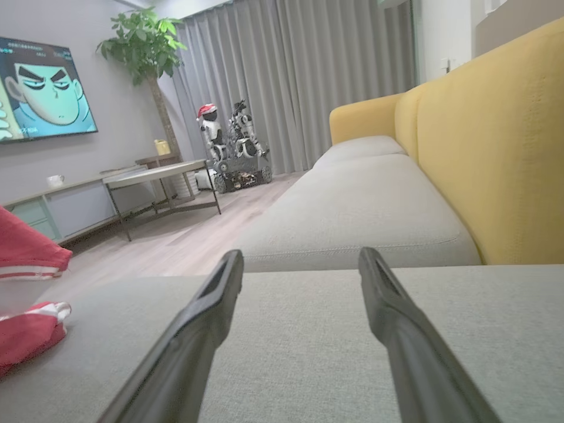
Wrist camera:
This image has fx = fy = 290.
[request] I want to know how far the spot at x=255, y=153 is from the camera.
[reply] ~355 cm
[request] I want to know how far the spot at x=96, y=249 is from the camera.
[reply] ~222 cm
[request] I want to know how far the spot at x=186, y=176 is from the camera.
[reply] ~340 cm
